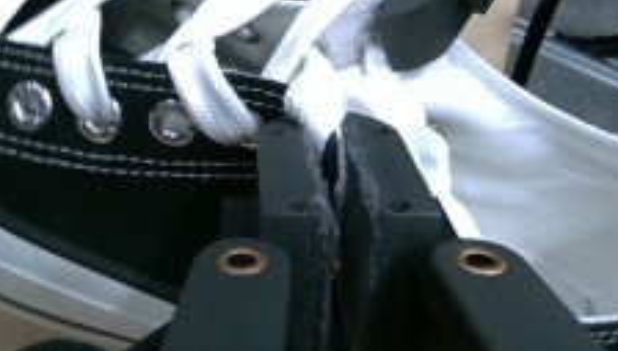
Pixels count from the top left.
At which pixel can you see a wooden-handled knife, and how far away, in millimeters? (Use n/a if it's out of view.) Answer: n/a
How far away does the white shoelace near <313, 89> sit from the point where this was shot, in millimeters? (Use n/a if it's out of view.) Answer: 110 mm.
